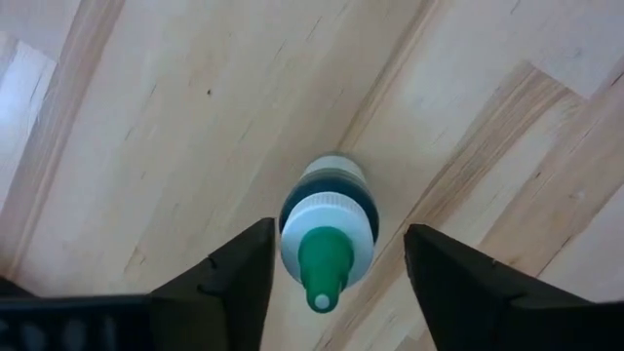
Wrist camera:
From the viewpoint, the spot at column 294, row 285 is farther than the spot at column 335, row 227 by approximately 11.0 cm.
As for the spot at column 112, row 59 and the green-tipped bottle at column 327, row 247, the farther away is the spot at column 112, row 59.
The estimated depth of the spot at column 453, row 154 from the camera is 17.3 cm.
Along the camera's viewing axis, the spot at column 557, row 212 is 17.5 cm out.
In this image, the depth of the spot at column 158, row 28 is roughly 17.2 cm.
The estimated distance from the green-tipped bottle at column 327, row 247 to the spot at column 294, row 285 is 12.7 cm.
